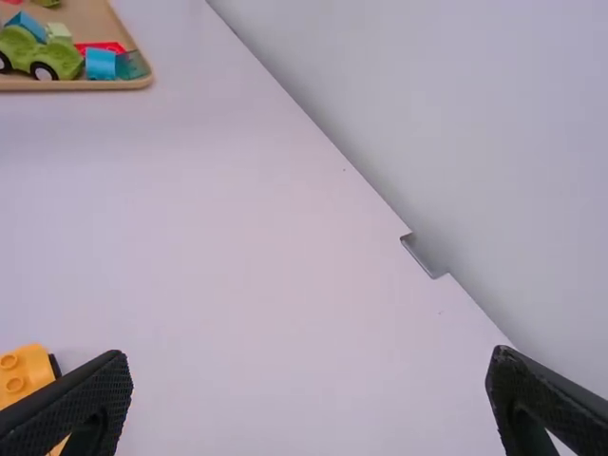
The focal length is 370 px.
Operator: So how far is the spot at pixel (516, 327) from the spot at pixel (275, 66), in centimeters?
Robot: I'd say 54.7 centimetres.
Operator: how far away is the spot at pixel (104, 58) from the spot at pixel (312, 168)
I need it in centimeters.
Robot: My estimate is 28.8 centimetres.
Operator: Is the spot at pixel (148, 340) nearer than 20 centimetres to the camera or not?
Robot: No.
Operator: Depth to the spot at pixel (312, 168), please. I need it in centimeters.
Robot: I'd estimate 49.1 centimetres.
